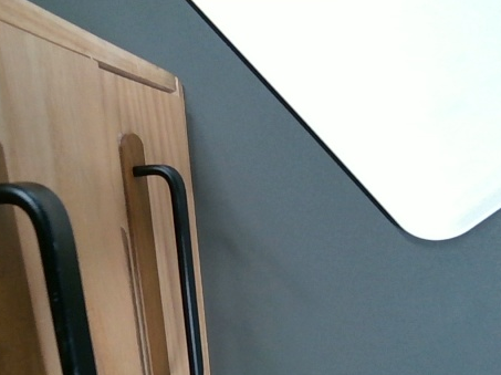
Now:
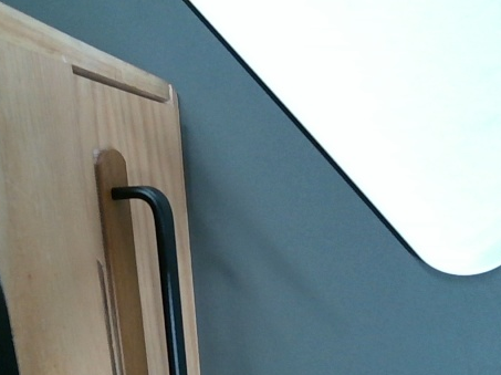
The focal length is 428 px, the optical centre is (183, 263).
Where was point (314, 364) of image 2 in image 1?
[309, 325]
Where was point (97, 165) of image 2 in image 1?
[121, 146]
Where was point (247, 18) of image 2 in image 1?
[243, 16]
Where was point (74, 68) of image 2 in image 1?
[100, 63]
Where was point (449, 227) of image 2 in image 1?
[424, 198]
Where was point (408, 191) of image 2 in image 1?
[388, 168]
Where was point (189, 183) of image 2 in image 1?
[194, 165]
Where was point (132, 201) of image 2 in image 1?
[149, 178]
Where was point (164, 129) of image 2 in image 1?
[172, 117]
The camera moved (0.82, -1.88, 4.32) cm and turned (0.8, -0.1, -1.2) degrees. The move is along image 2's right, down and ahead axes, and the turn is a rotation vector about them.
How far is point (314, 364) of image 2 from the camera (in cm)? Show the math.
In image 1: (309, 325)
Lens distortion: small
With the camera's turn undone = (309, 325) rotated by (-0.8, 0.1, 1.2) degrees = (309, 334)
Shift in y = 334 - 364 = -30 px
Pixels from centre = 334 - 263 = 71 px
Depth = (focal length * move down - pixels from centre * move ahead) / shift = (428 * (-1.88) - 71 * 4.32) / (-30) = (-804.64 - 306.72) / (-30) = -1111.36 / (-30) = 37.0 cm
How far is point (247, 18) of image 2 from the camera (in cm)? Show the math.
In image 1: (243, 16)
Lens distortion: small
With the camera's turn undone = (243, 16) rotated by (-0.8, 0.1, 1.2) degrees = (248, 25)
Shift in y = 25 - 18 = 7 px, too small to triangulate
Depth ≈ 32.0 cm
